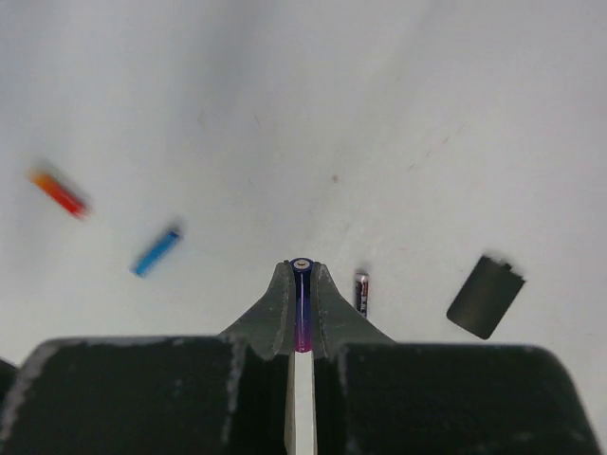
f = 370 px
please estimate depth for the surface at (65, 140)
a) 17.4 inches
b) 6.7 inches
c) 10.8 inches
c
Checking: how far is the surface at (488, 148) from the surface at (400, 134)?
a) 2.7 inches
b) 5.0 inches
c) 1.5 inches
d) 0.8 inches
a
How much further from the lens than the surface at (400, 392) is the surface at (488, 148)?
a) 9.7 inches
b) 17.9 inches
a
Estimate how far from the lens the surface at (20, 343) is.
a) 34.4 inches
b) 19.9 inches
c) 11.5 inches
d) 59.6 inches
c
